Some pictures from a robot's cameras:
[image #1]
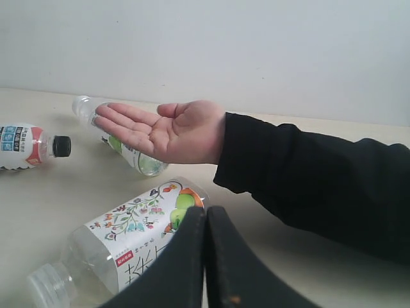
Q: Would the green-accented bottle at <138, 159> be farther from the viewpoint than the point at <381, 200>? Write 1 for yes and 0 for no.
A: 1
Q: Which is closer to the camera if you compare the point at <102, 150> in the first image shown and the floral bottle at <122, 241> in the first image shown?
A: The floral bottle at <122, 241> in the first image shown.
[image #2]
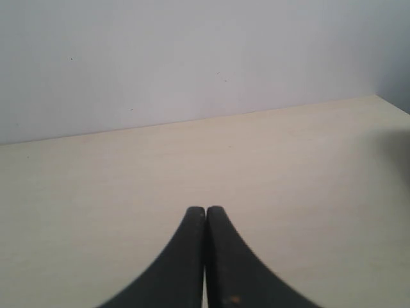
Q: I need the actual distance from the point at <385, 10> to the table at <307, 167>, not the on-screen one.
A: Approximately 35.9 centimetres.
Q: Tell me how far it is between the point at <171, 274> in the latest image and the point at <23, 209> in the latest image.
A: Approximately 48.8 centimetres.
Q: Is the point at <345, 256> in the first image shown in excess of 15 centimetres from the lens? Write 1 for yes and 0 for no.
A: 1
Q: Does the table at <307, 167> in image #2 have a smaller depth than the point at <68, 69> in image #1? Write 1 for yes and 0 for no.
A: 1
